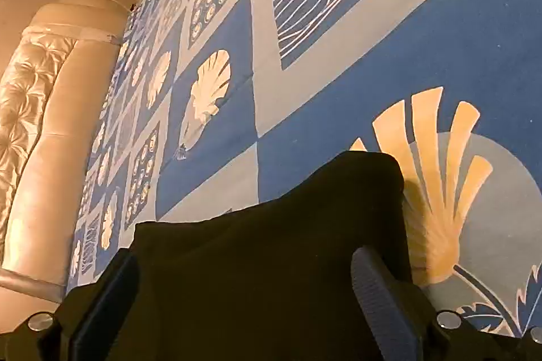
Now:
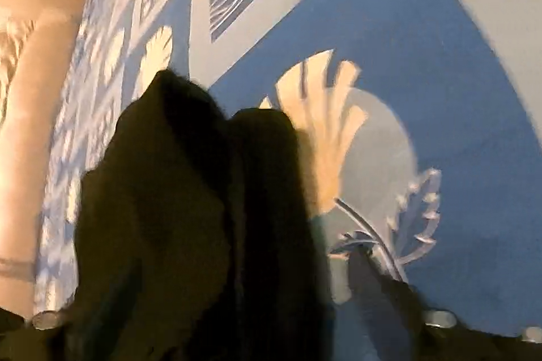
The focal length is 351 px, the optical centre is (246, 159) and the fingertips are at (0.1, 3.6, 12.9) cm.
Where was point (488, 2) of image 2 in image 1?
out of view
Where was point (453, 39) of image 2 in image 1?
out of view
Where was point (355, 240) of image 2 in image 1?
[477, 314]
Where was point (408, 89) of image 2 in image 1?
[536, 139]
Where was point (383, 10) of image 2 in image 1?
[500, 44]
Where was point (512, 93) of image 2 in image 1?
out of view
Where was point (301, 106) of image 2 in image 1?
[407, 151]
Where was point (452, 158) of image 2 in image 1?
out of view
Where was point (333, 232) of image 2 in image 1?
[450, 304]
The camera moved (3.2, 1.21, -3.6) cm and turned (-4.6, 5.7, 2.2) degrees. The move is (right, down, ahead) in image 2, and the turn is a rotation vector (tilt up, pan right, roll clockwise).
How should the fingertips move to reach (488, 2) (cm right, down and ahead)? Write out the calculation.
Match in image 1: out of view, so can't triangulate
Depth by eye ≈ 12.0 cm
Right of the camera ≈ 11.1 cm
Down from the camera ≈ -7.2 cm
From the fingertips = (right, down, depth) − fingertips = (11.1, -7.2, 12.0) − (0.1, 3.6, 12.9) = (11.0, -10.8, -0.9) cm
Between the fingers? no
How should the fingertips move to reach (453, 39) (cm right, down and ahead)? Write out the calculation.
Match in image 1: out of view, so can't triangulate
Depth by eye ≈ 13.5 cm
Right of the camera ≈ 9.6 cm
Down from the camera ≈ -5.6 cm
From the fingertips = (right, down, depth) − fingertips = (9.6, -5.6, 13.5) − (0.1, 3.6, 12.9) = (9.5, -9.2, 0.6) cm
Between the fingers? no
